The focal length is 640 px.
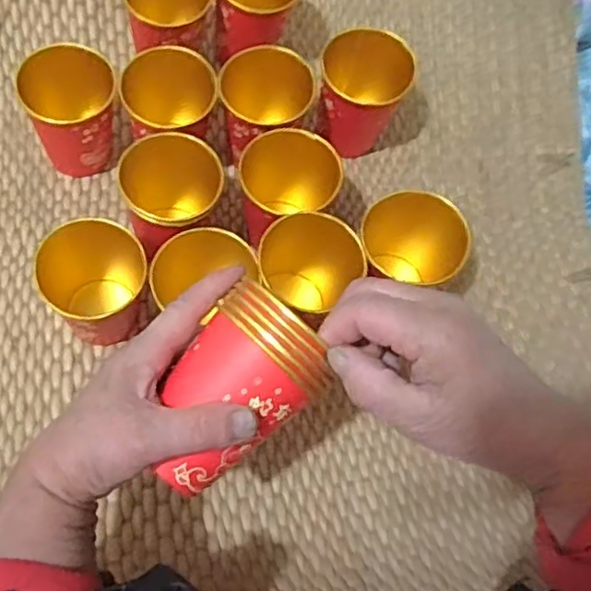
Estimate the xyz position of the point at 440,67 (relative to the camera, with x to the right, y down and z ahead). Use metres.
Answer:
(0.123, -0.201, 0.611)

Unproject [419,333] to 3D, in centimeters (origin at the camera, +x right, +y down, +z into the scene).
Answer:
(5.0, 1.8, 28.7)

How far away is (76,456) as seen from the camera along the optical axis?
0.922 ft

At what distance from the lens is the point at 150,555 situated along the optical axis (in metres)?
0.40

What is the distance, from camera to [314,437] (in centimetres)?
46.6

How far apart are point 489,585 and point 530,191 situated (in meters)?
0.31

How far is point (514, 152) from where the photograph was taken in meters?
0.57

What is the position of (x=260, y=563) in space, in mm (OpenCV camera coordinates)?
(-26, 179, 411)

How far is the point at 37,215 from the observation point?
50.2 cm

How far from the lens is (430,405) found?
290 millimetres

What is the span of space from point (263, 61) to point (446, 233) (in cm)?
18.9

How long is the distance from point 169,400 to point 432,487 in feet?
0.74

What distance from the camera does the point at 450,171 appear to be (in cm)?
57.4

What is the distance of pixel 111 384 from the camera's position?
11.79 inches

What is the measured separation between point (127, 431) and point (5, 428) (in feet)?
0.66

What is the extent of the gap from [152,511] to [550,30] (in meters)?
0.53

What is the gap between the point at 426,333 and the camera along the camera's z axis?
0.29 metres

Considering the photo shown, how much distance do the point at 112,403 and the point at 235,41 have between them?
370 millimetres
